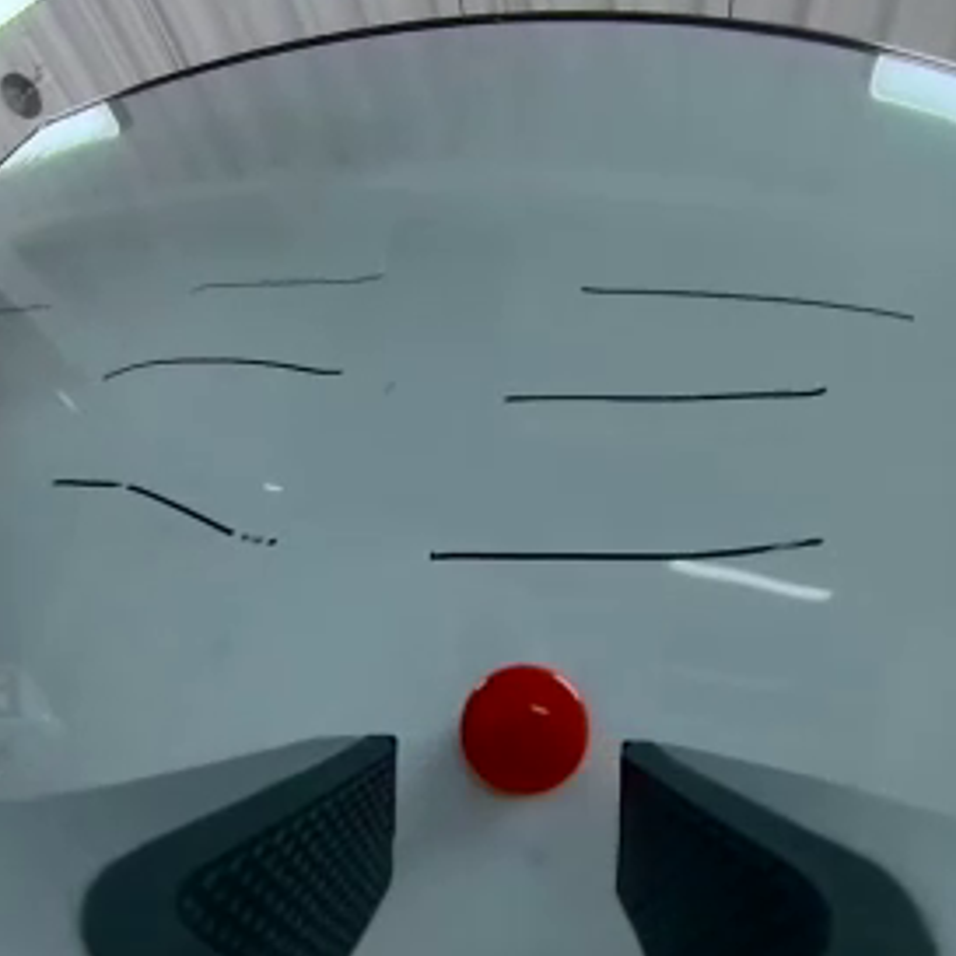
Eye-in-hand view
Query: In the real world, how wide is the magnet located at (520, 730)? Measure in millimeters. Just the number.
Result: 30
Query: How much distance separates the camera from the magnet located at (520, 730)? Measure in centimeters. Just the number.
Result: 11.4
